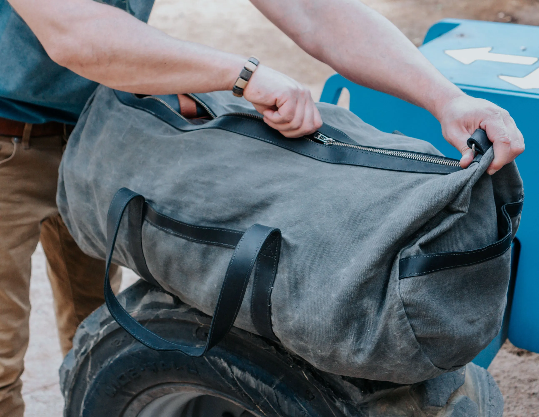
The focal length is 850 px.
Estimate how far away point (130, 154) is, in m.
1.376
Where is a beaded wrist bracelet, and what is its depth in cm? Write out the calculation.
Position in the image: (245, 76)
Opposite edges: (235, 95), (255, 58)
Size in the image = sqrt((255 - 235)^2 + (95 - 58)^2) = 42 px
Physical size ≈ 6.4 cm
Distance = focal length * physical size / size in the image = 850 * 6.4 / 42 = 129.5 cm
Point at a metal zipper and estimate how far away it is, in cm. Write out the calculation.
Position in the image: (323, 136)
Opposite edges: (144, 97), (458, 164)
Size in the image = sqrt((458 - 144)^2 + (164 - 97)^2) = 321 px
Physical size ≈ 47.1 cm
Distance = focal length * physical size / size in the image = 850 * 47.1 / 321 = 124.7 cm
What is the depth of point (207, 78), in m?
1.293
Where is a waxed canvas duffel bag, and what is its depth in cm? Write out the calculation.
Position in the image: (296, 232)
Opposite edges: (60, 167), (507, 287)
Size in the image = sqrt((507 - 60)^2 + (287 - 167)^2) = 463 px
Physical size ≈ 65.4 cm
Distance = focal length * physical size / size in the image = 850 * 65.4 / 463 = 120.1 cm
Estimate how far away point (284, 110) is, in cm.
127.6
